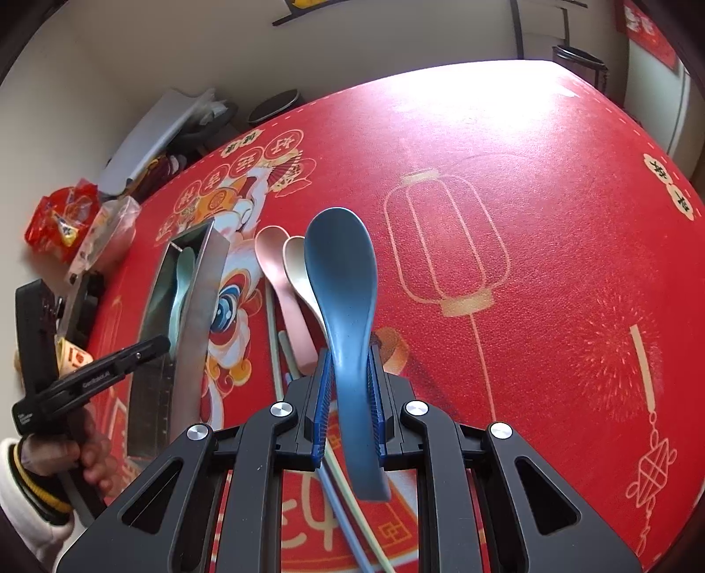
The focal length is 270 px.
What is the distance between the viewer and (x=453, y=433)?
6.5cm

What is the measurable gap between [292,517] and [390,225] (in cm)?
25.3

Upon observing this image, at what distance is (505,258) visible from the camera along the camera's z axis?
0.18m

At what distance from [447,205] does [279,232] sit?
15.8cm

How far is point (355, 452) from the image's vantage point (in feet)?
0.32

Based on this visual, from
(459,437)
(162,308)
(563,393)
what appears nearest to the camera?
(459,437)

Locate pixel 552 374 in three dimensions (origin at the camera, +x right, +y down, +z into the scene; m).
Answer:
(0.135, 0.054, 0.135)

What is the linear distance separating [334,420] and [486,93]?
45.3cm

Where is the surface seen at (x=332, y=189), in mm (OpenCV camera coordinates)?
(-17, -112, 281)

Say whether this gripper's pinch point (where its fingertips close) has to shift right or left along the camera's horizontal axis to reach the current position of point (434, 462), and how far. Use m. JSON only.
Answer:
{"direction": "right", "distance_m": 0.020}

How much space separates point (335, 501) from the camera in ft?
0.47

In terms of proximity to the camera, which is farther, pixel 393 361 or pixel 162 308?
pixel 162 308

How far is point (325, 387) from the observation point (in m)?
0.09

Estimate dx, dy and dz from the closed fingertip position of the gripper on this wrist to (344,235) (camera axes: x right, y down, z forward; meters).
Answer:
(-0.003, -0.065, 0.005)

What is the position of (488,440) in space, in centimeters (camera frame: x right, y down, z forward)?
(4.0, 4.2, 6.1)

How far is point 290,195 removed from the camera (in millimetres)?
303

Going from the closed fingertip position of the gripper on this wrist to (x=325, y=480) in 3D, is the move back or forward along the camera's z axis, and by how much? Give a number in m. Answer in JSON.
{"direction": "forward", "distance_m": 0.023}

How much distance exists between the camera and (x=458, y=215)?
21.2 centimetres

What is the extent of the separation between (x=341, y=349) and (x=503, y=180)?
0.724 feet

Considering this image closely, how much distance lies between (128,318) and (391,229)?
42.4 centimetres

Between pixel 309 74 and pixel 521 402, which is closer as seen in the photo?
pixel 521 402

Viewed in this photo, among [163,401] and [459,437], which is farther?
[163,401]

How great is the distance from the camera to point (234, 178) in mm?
382

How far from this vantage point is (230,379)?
22.0cm

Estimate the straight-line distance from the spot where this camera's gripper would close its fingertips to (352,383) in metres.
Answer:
0.02

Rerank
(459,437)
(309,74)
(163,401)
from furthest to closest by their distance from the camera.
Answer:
1. (309,74)
2. (163,401)
3. (459,437)

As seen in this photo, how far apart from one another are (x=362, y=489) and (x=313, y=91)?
4.210 ft
